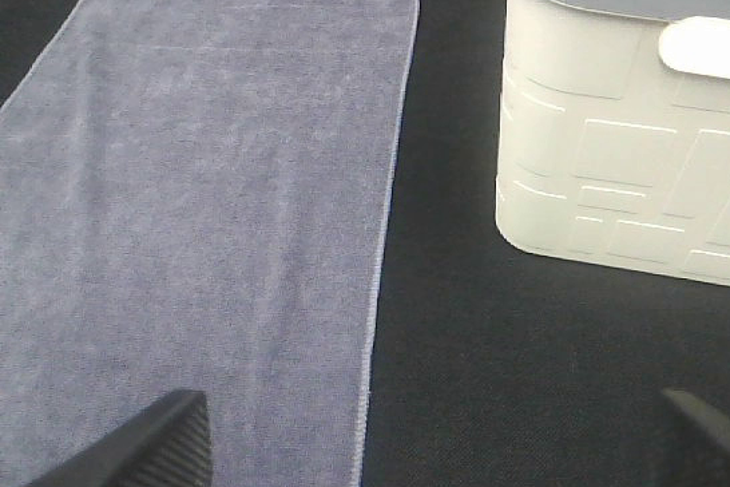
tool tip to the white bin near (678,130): 29 centimetres
